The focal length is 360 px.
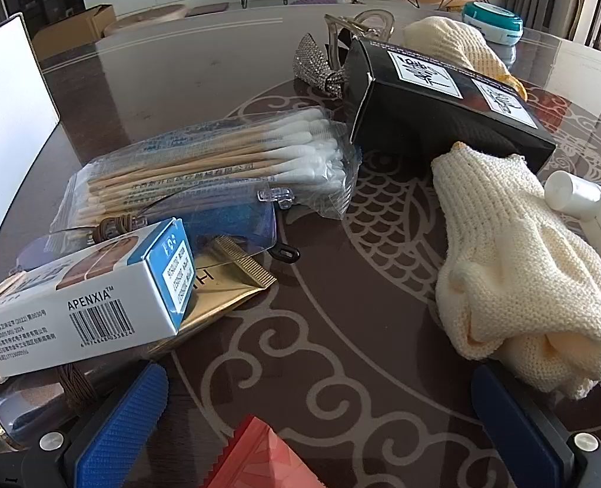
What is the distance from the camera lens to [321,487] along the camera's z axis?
2.98 inches

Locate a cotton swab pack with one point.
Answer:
(221, 158)

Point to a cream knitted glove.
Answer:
[515, 264]

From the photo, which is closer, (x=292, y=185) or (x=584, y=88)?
(x=292, y=185)

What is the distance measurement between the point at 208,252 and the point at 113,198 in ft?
0.17

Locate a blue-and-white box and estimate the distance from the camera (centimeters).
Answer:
[50, 305], 7.7 centimeters

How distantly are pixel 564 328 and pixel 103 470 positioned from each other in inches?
4.68

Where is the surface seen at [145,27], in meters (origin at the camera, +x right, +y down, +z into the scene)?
(-0.204, -0.283, 0.379)

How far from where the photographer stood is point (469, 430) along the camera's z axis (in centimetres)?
9.7

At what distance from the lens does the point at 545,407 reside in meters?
0.07

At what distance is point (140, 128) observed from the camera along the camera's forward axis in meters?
0.21

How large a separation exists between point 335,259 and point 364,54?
0.296ft

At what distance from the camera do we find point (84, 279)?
0.08m

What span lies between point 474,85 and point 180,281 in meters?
0.16

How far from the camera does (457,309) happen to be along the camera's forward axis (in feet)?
0.33

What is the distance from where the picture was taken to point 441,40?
20.1 centimetres

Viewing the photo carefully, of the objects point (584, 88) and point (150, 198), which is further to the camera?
point (584, 88)

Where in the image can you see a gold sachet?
[221, 288]

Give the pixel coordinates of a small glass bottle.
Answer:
(9,417)

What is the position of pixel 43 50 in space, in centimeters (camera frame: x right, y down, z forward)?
(-191.6, -144.9, 189.0)

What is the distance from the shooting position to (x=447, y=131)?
0.14 m

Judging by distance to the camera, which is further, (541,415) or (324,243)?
(324,243)
